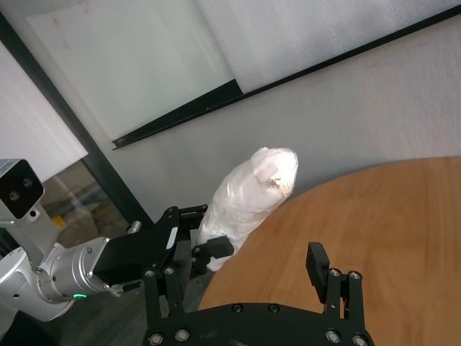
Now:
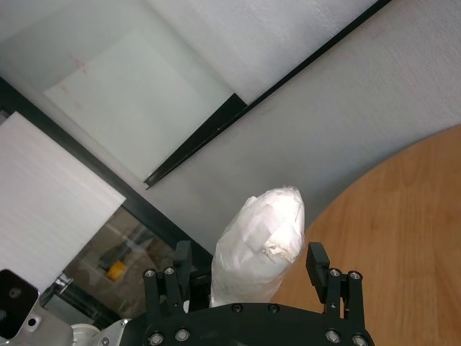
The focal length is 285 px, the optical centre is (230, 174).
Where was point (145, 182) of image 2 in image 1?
[113, 142]
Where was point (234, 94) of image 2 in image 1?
[234, 79]
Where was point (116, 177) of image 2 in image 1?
[83, 129]
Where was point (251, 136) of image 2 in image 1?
[236, 124]
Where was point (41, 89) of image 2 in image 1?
[27, 13]
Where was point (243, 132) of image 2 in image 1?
[230, 118]
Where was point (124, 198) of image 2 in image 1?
[86, 152]
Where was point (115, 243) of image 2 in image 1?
[59, 197]
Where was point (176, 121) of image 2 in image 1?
[168, 90]
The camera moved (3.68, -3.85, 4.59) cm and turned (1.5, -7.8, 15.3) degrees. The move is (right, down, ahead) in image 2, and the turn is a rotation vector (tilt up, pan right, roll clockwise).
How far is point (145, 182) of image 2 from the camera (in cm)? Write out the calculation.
Match in image 1: (113, 142)
Lens distortion: small
Without the rotation = (113, 142) rotated by (-1.5, 7.8, -15.3) degrees = (153, 176)
Disparity in x = 153 − 145 = 8 px, too small to triangulate
Depth ≈ 185.5 cm
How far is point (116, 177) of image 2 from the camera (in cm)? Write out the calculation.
Match in image 1: (83, 129)
Lens distortion: small
Without the rotation = (83, 129) rotated by (-1.5, 7.8, -15.3) degrees = (124, 172)
Disparity in x = 124 − 116 = 8 px, too small to triangulate
Depth ≈ 215.5 cm
